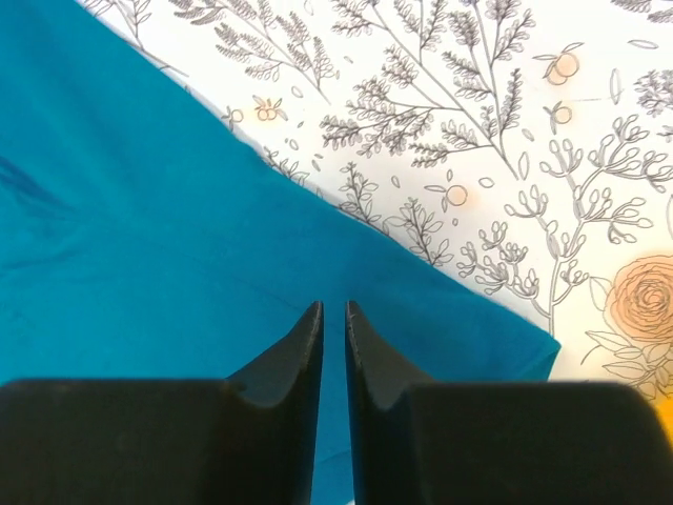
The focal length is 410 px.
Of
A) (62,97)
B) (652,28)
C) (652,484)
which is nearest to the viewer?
(652,484)

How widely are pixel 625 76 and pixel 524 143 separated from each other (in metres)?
0.047

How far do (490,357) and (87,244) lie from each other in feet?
0.660

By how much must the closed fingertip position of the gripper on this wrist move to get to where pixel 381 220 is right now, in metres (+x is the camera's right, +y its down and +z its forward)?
(0.022, -0.036, 0.041)

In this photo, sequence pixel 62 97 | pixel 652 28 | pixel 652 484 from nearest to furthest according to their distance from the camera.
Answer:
pixel 652 484 → pixel 652 28 → pixel 62 97

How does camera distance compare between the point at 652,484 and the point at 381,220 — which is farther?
the point at 381,220

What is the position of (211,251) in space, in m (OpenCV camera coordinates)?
(-0.059, -0.002, 0.196)

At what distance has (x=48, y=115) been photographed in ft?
0.661

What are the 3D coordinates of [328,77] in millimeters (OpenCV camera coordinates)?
(-4, -81, 185)

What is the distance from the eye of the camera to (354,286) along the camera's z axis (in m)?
0.189

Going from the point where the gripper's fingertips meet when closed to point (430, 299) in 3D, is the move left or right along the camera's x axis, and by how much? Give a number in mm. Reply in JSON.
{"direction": "right", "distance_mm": 43}

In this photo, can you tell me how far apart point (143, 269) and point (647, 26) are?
9.65 inches

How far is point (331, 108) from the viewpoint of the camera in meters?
0.187

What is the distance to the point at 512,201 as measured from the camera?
181 millimetres

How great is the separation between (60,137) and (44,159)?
0.048 ft

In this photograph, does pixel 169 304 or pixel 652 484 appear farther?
pixel 169 304

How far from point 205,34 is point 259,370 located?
172 mm

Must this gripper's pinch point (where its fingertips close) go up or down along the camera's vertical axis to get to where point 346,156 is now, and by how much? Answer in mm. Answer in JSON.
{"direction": "up", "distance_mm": 65}

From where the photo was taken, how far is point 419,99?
181 millimetres

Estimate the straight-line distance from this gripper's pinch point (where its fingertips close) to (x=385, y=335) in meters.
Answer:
0.048

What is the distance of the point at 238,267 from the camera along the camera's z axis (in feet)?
0.639

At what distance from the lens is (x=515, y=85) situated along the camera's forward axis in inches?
6.90

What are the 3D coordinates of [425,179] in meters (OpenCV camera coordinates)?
(0.040, -0.035, 0.185)

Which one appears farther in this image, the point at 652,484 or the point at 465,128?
the point at 465,128

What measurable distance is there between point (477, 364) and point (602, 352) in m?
0.057

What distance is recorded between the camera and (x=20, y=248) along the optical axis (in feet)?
0.703

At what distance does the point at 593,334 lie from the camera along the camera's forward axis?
0.182 m
